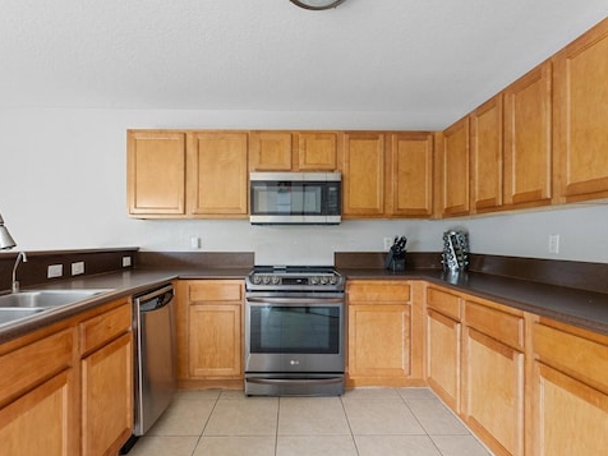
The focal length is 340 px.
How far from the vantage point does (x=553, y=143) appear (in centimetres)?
176

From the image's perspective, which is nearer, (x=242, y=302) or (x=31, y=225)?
(x=242, y=302)

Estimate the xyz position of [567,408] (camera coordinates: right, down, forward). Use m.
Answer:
(0.97, 0.67, 1.29)

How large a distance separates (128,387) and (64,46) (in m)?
2.08

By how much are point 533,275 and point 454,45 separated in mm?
1549

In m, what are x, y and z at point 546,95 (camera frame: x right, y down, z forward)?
(1.20, -0.65, 1.78)

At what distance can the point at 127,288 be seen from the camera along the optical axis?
5.88 feet

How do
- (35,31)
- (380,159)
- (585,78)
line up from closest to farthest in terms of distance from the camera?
(585,78), (35,31), (380,159)

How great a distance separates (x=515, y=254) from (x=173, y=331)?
2.49 metres

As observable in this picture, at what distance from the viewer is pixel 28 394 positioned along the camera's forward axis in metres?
1.05

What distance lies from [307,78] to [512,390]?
2.30 metres

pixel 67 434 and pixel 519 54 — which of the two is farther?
pixel 519 54

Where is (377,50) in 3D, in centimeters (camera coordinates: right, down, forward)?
(45, -111, 222)

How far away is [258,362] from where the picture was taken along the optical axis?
245 cm

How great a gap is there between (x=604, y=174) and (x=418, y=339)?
156cm

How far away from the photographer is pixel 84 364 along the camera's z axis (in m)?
1.36

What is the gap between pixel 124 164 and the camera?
10.4ft

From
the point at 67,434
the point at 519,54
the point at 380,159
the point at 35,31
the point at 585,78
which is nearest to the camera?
the point at 67,434

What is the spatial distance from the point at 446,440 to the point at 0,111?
448cm

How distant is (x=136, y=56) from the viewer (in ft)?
7.38

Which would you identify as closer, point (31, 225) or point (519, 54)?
point (519, 54)

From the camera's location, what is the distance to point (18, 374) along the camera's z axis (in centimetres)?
101

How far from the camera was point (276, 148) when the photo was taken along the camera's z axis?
2.86m
